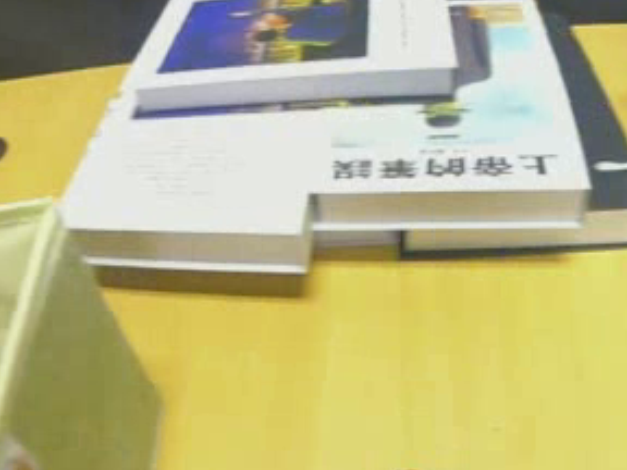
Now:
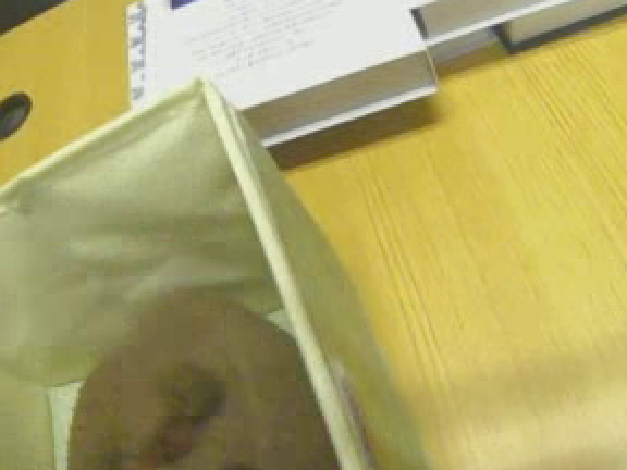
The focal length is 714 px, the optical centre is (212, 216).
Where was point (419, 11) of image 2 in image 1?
[317, 197]
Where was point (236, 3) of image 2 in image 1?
[178, 133]
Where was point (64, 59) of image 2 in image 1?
[46, 124]
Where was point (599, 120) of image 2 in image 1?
[437, 343]
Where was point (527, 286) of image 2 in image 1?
[289, 465]
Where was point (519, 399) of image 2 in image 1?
out of view
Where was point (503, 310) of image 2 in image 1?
out of view
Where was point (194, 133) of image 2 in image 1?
[32, 252]
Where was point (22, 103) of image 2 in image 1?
out of view
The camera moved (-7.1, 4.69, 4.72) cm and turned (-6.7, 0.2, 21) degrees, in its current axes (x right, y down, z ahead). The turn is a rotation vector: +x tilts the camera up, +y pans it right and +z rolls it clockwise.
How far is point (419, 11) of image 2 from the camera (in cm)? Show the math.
In image 1: (317, 197)
Lens distortion: too large to triangulate
Estimated depth ≈ 36.1 cm
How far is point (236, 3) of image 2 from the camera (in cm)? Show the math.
In image 1: (178, 133)
Lens distortion: too large to triangulate
Estimated depth ≈ 42.7 cm
